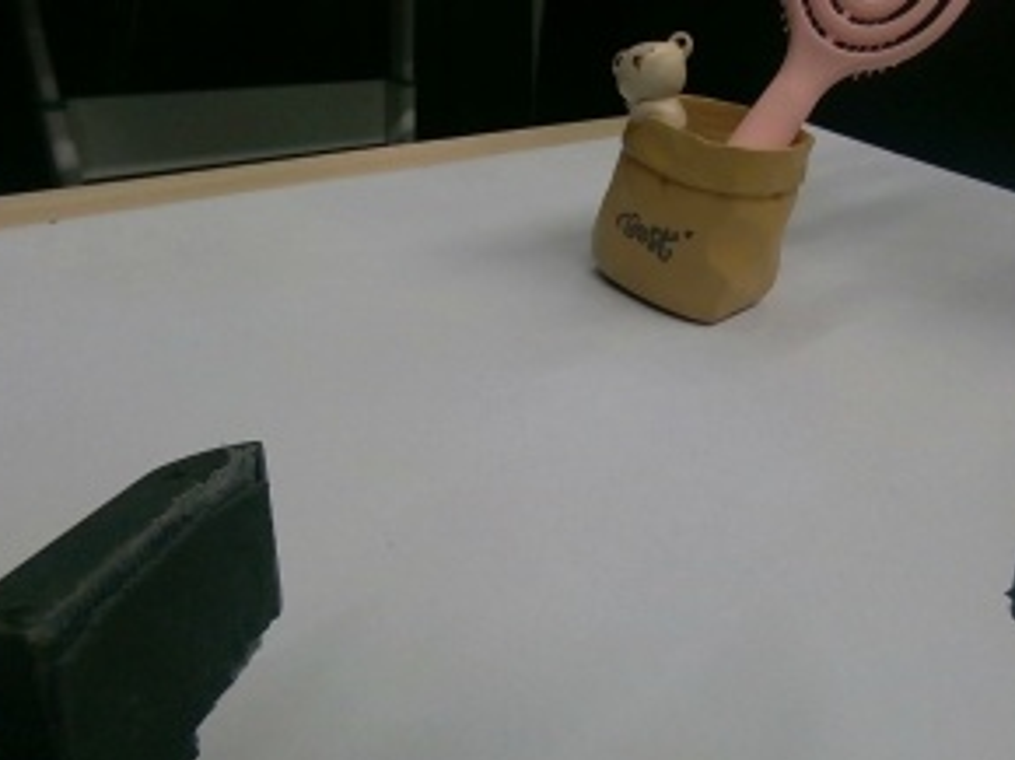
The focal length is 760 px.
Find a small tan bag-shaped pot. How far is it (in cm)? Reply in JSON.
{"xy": [698, 201], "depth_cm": 30.3}
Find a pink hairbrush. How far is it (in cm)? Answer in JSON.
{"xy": [852, 36], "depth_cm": 30.0}
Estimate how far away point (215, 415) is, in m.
0.238
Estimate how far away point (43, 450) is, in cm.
21.3
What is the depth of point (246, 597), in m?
0.081
